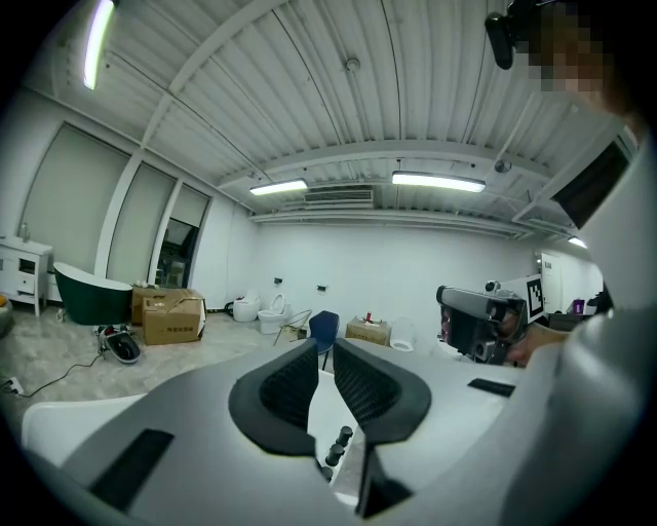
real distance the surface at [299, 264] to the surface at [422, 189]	2.88 metres
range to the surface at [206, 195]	2.82 metres
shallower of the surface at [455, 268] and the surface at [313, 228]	The surface at [455, 268]
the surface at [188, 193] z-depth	2.44 metres
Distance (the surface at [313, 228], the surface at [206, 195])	2.59 metres
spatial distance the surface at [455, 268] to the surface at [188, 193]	5.49 metres
